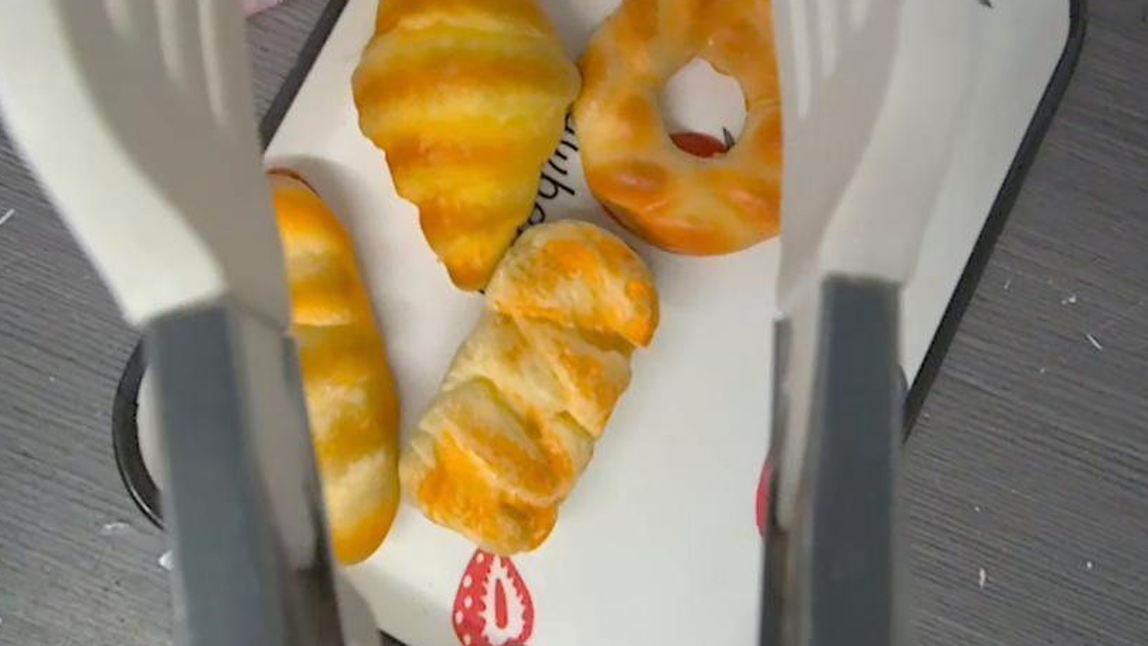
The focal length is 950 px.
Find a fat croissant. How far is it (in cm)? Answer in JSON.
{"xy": [501, 441], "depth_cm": 31.8}
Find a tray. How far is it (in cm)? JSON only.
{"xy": [596, 641], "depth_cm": 35.8}
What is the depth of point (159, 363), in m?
0.064
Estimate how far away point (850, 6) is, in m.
0.077
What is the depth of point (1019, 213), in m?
0.386
